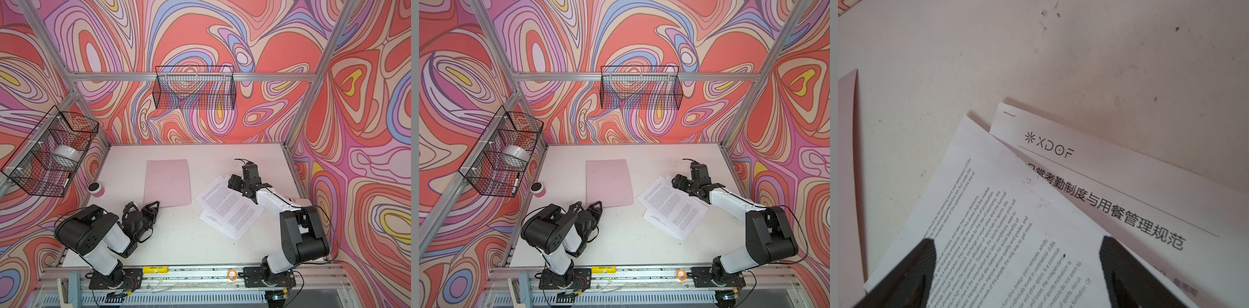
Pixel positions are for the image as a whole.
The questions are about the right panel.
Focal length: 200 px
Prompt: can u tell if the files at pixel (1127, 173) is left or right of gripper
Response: right

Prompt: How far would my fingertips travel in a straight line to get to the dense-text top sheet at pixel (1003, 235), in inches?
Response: 3.7 in

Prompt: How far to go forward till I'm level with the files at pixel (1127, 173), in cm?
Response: 6.0 cm

